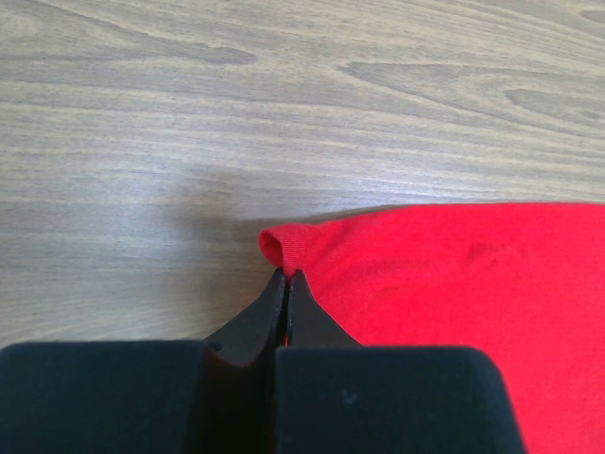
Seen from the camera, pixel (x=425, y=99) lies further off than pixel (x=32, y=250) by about 5.5 centimeters.
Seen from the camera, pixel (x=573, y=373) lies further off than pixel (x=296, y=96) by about 6.2 centimeters.
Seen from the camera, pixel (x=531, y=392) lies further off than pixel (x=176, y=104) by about 6.9 centimeters.
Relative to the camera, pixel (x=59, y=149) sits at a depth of 18.5 centimeters.
